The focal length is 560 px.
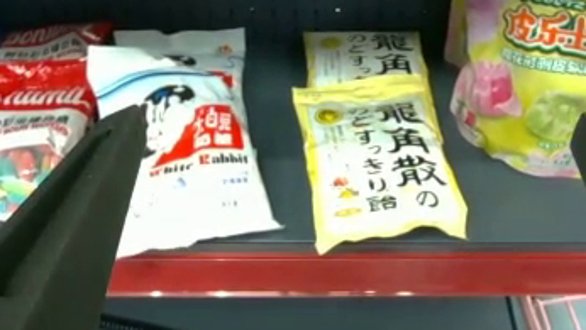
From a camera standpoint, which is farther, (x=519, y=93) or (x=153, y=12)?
(x=153, y=12)

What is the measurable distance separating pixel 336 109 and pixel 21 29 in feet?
1.231

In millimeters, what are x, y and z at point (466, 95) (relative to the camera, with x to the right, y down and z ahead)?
(159, -64, 505)

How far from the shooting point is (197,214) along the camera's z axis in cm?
43.4

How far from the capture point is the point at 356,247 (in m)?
0.440

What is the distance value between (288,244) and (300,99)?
158 millimetres

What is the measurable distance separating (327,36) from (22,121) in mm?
312

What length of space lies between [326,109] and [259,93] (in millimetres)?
82

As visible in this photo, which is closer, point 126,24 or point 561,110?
point 561,110

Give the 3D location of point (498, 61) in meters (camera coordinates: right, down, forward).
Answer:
(0.173, -0.087, 0.461)

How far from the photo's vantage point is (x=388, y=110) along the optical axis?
516 mm

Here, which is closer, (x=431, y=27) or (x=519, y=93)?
(x=519, y=93)

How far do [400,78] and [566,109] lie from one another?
0.162 meters

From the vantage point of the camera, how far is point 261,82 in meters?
0.583

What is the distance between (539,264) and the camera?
0.442 metres

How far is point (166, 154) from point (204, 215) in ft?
0.218

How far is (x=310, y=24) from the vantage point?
61.6 centimetres

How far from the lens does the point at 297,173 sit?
49.8 centimetres

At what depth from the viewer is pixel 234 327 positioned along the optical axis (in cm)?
78.3

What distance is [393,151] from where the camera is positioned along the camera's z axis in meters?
0.479

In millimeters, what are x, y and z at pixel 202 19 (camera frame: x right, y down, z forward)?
(-100, -161, 619)
